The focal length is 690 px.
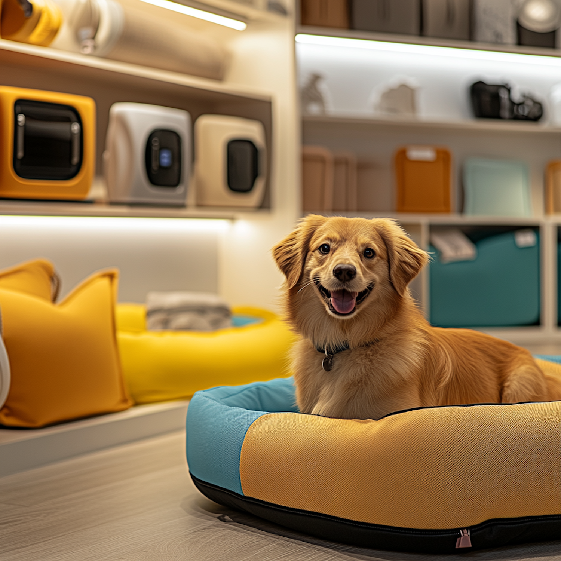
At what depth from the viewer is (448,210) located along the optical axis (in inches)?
167

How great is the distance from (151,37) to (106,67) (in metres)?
0.28

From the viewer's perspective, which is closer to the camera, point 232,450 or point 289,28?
point 232,450

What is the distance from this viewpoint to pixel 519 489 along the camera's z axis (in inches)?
55.6

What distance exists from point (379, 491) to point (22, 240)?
2.31m

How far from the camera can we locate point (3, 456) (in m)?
2.05

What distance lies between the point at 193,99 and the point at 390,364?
261 centimetres

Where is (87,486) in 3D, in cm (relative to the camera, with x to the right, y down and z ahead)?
(-55, 59, 198)

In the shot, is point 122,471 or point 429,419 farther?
point 122,471

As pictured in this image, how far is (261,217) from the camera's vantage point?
147 inches

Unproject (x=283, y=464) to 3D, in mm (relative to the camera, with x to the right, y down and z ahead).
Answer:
(7, 406, 1527)

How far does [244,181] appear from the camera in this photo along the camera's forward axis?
3543mm

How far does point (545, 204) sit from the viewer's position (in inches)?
190

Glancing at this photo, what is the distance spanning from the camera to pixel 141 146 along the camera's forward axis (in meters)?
3.09

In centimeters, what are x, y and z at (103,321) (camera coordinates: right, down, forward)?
(-63, 15, 246)

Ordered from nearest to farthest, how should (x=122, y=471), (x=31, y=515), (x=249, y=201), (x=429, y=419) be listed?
1. (x=429, y=419)
2. (x=31, y=515)
3. (x=122, y=471)
4. (x=249, y=201)

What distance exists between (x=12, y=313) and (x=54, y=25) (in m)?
1.27

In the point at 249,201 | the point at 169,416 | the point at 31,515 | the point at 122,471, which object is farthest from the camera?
the point at 249,201

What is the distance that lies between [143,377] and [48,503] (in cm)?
84

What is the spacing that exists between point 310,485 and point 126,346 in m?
1.33

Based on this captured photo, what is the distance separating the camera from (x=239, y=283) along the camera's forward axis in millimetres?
3965

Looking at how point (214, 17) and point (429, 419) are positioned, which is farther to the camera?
point (214, 17)

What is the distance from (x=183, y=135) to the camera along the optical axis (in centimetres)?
328
